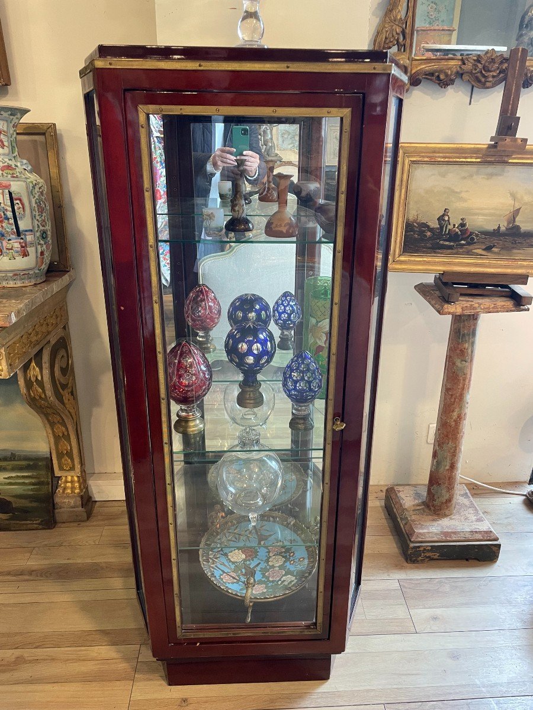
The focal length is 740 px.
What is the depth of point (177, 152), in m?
1.82
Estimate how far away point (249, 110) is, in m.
1.68
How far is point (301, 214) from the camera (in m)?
1.88
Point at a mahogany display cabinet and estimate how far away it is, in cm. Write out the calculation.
Location: (243, 336)
Opposite edges: (238, 50), (251, 681)
Size in pixels = √((251 - 238)² + (681 - 50)²) = 631 px
True size ≈ 164.3 cm
Distance from the camera = focal length × true size / size in pixels = 740 × 164.3 / 631 = 192.7 cm
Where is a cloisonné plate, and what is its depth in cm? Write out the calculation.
Location: (259, 557)
Opposite edges: (199, 557), (316, 555)
Size in pixels = √((316 - 199)² + (557 - 555)²) = 117 px
True size ≈ 35.1 cm
Distance from the camera = focal length × true size / size in pixels = 740 × 35.1 / 117 = 222.0 cm
